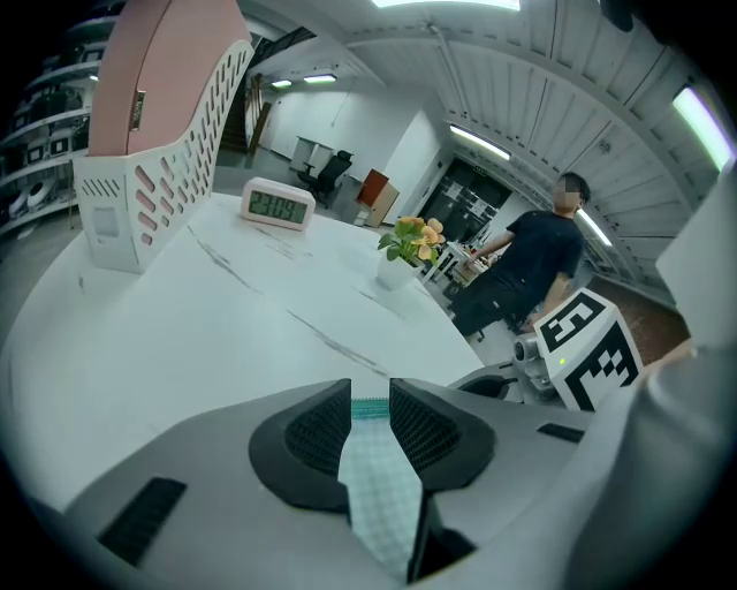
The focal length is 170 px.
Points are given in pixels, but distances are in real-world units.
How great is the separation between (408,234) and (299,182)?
3.660m

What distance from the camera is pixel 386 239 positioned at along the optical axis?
302mm

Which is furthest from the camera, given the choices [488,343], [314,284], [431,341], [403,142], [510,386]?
[403,142]

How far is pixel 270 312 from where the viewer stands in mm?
177

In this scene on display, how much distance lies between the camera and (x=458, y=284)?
2.504 m

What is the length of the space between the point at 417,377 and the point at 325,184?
3274 millimetres

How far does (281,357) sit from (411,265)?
0.827ft

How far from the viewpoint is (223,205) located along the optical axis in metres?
0.268

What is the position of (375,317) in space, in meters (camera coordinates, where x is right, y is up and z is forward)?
(0.010, -0.034, 0.260)

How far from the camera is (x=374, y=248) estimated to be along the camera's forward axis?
46.6 centimetres

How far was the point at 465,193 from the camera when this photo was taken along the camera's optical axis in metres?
3.800

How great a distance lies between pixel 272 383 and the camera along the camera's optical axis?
0.129 m

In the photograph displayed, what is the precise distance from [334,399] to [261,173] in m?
3.918

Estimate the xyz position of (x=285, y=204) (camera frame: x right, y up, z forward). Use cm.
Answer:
(-15.9, 17.1, 28.7)

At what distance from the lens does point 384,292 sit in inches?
12.81

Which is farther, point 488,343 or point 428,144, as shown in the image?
point 428,144

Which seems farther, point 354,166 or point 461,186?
point 461,186
